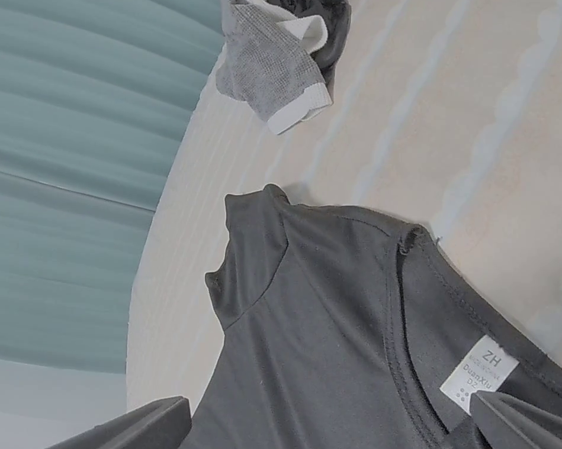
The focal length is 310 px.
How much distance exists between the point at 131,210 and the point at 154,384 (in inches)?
49.40

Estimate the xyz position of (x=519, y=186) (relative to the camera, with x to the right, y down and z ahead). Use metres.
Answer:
(0.111, -0.020, 0.119)

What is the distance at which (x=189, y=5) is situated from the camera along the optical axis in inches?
49.32

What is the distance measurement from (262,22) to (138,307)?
120.8cm

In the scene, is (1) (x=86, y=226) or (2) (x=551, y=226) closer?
(2) (x=551, y=226)

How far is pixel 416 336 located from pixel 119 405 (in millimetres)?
2752

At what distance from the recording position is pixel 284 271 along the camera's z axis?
270 millimetres

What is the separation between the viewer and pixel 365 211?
201 millimetres

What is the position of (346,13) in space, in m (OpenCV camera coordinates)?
(0.067, -0.238, 0.305)

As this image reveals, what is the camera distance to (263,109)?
36.3cm

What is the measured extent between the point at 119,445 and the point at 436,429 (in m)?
0.135

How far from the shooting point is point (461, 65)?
0.164 metres

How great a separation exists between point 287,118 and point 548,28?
25.9cm

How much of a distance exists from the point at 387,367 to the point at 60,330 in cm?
255.4

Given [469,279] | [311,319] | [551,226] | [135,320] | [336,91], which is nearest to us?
[551,226]

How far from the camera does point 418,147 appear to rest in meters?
0.180

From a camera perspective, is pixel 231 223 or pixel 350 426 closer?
pixel 350 426

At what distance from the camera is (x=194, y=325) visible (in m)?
0.469

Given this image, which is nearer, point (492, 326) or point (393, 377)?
point (492, 326)

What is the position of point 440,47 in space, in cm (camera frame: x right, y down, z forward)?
(10.8, -12.7, 18.2)

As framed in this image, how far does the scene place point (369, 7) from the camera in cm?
27.6

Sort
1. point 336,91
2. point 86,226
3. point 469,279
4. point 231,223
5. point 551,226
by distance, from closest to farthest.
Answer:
point 551,226, point 469,279, point 336,91, point 231,223, point 86,226

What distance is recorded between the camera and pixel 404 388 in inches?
5.48
